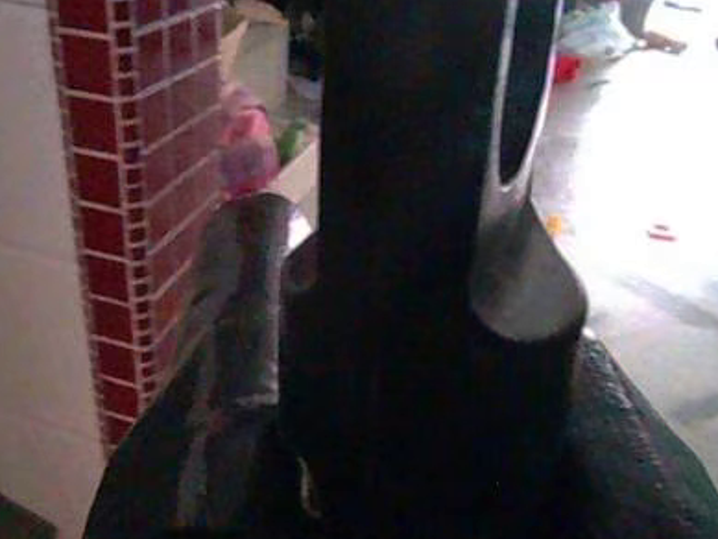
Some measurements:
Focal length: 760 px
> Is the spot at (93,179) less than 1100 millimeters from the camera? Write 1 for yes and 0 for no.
1
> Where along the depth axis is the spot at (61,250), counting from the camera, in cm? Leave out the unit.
67.8
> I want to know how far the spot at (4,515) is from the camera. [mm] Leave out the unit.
953
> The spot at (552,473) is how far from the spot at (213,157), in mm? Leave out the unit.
729
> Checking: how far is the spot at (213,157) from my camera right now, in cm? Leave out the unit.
76.0
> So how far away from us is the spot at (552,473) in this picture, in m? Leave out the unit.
0.062
